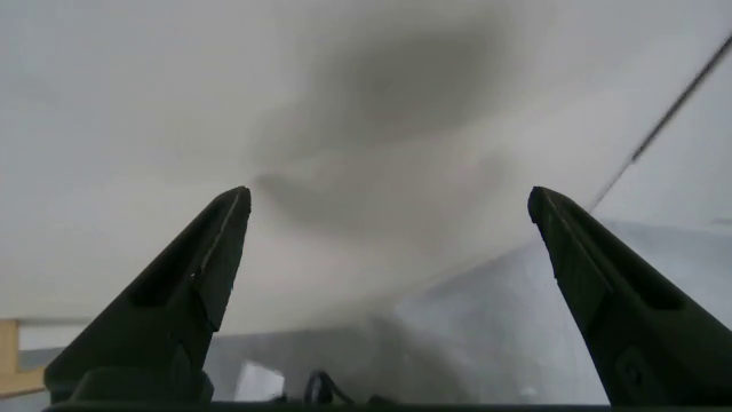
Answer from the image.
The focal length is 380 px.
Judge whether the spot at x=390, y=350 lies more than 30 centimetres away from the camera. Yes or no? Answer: Yes.
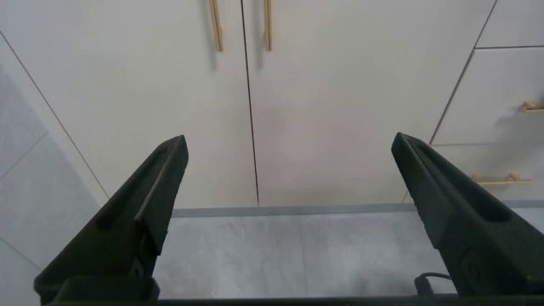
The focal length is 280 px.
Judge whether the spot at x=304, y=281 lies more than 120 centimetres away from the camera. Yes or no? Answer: No.
